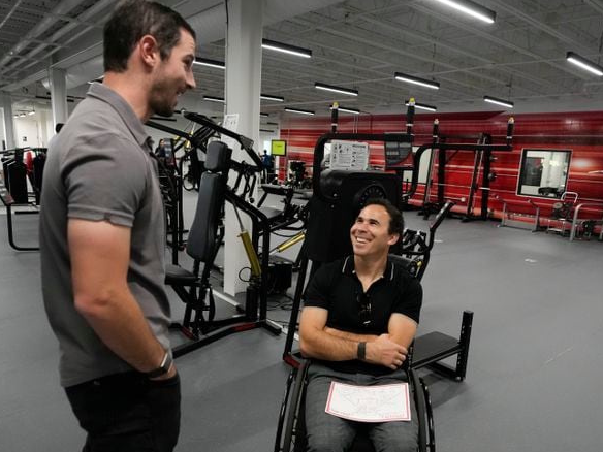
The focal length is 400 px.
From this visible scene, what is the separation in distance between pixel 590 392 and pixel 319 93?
483 inches

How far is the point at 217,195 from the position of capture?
8.87 ft

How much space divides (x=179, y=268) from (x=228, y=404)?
0.90m

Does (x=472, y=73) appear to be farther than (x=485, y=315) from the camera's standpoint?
Yes

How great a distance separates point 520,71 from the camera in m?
8.72

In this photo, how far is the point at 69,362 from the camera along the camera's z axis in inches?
34.7

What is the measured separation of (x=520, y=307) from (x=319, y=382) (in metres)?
3.37

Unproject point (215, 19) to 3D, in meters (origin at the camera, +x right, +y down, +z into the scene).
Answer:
(-1.07, -2.59, 4.98)

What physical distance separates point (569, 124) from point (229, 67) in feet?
32.7

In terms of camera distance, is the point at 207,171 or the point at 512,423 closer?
the point at 512,423

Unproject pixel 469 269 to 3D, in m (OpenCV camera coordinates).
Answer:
(2.37, 0.62, 5.60)

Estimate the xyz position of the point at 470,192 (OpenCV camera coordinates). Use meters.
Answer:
(4.51, -0.90, 10.57)

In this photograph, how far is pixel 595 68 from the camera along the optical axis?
6457 millimetres

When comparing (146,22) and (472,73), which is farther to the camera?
(472,73)

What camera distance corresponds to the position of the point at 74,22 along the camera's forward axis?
696 cm

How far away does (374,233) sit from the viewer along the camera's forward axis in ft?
6.01

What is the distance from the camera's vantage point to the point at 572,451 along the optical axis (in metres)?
2.06

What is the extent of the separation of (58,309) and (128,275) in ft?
0.55

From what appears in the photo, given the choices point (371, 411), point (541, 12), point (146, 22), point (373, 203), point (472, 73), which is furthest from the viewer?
point (472, 73)

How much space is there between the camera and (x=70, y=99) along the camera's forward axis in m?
17.3

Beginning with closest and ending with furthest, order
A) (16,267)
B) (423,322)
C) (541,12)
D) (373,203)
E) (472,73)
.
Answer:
(373,203)
(423,322)
(16,267)
(541,12)
(472,73)

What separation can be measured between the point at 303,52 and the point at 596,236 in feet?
25.9

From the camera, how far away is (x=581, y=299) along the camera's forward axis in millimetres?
4527
